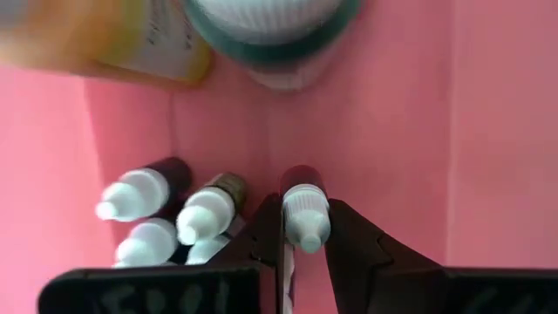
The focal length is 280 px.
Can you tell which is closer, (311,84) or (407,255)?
(407,255)

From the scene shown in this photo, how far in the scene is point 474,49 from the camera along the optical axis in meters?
0.137

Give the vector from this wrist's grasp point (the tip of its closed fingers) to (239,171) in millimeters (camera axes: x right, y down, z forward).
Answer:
(-32, -13, 39)

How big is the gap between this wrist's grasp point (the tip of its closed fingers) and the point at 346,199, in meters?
0.043

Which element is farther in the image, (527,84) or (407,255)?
(527,84)

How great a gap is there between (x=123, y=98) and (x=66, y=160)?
0.048 metres

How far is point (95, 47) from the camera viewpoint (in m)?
0.066

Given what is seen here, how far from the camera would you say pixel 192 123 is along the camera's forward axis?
14.9cm

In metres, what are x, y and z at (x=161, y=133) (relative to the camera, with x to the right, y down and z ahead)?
(-0.064, -0.014, 0.150)

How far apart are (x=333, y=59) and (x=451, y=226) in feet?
0.339

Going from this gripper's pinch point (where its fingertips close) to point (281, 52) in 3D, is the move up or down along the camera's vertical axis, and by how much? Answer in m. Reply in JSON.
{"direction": "up", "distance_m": 0.047}

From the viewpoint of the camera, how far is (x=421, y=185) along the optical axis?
0.142 meters

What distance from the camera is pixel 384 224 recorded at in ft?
0.474

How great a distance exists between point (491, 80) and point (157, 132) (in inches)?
6.75

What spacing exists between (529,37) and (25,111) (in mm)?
264

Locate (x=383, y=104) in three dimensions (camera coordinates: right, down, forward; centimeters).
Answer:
(5.1, -2.8, 14.2)

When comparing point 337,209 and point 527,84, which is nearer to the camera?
point 337,209

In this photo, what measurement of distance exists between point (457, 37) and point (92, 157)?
0.199m

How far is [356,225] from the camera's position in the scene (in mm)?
79

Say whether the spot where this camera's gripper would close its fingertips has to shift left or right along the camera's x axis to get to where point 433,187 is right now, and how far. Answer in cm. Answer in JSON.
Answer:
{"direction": "right", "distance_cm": 6.7}

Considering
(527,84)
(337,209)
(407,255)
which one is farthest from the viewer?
(527,84)

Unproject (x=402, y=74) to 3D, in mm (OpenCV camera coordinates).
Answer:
(60, -42, 140)

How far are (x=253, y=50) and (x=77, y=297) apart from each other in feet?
0.207

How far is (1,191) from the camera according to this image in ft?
0.520

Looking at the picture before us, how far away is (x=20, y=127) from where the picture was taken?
155 millimetres

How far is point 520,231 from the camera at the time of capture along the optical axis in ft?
0.463

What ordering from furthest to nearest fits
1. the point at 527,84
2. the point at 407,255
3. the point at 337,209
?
the point at 527,84, the point at 337,209, the point at 407,255
